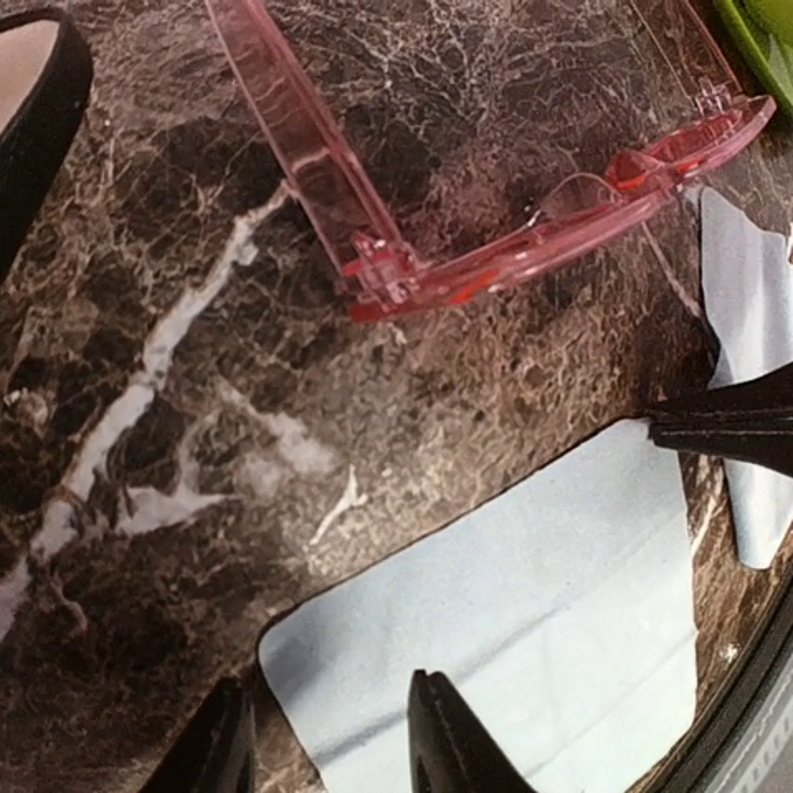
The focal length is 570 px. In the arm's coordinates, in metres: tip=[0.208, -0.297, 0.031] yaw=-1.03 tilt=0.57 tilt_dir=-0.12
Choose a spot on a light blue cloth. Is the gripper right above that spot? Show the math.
Light blue cloth: pixel (549, 602)
Spot straight below the gripper: (298, 658)
Offset right in the image ~ 0.068 m
Offset up in the image ~ 0.001 m
Image right, in the arm's axes = (cos(yaw), sin(yaw)) = (cos(-1.03), sin(-1.03)) = (0.515, -0.857)
Image up, in the arm's axes = (-sin(yaw), cos(yaw)) = (0.857, 0.515)
Move = offset right * image right + offset up * image up = 0.068 * (0.515, -0.857) + 0.001 * (0.857, 0.515) = (0.036, -0.058) m
Goal = tip + move = (0.208, -0.297) + (0.036, -0.058) = (0.244, -0.355) m
Distance to move = sqrt(0.036**2 + (-0.058)**2) = 0.068 m
Lined up (within 0.02 m)? 0.068 >= 0.02, so no
